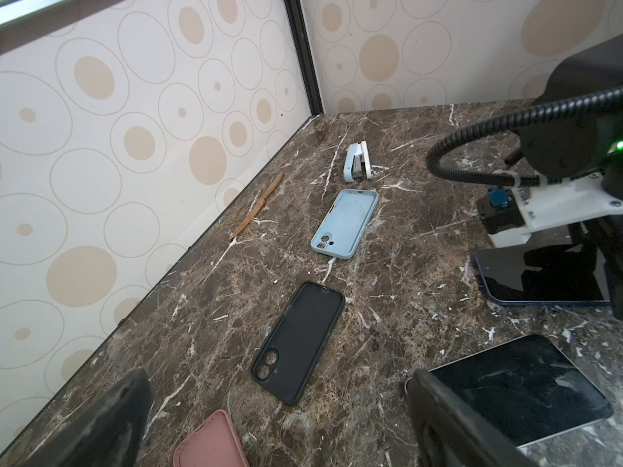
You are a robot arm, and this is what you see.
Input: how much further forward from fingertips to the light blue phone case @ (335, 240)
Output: 32.7 cm
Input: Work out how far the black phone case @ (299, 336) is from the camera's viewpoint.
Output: 35.3 cm
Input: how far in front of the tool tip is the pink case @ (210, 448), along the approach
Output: 10.5 cm
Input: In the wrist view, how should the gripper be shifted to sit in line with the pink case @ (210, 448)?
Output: 7.6 cm to the left, 25.4 cm down
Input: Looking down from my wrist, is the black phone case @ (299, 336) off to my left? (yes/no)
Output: no
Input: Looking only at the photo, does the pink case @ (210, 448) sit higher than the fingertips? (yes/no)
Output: no
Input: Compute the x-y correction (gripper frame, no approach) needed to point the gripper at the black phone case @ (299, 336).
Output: 3.1 cm to the right, 18.7 cm down
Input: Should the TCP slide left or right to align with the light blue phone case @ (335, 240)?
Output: right
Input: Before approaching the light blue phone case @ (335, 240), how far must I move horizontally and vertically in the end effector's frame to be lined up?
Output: 10.0 cm to the right, 12.1 cm down
